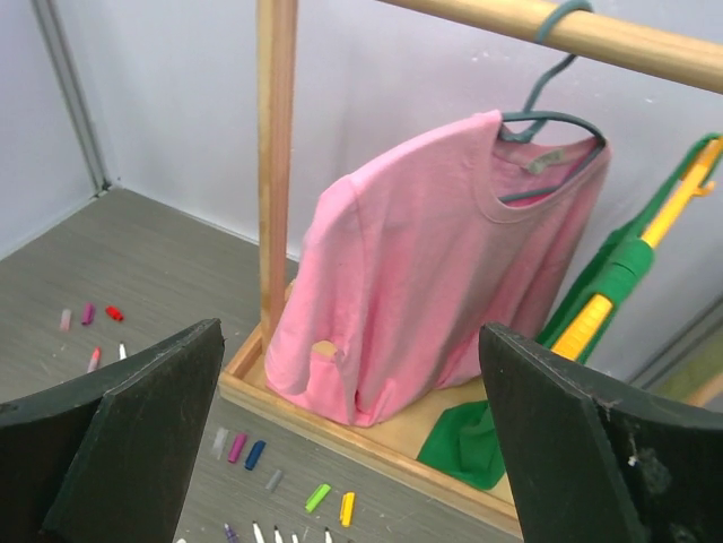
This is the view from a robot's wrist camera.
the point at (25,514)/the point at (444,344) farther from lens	The point at (444,344).
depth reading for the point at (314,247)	351 millimetres.
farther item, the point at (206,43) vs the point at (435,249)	The point at (206,43).
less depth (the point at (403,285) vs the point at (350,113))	The point at (403,285).
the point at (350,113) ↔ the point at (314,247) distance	415 millimetres.
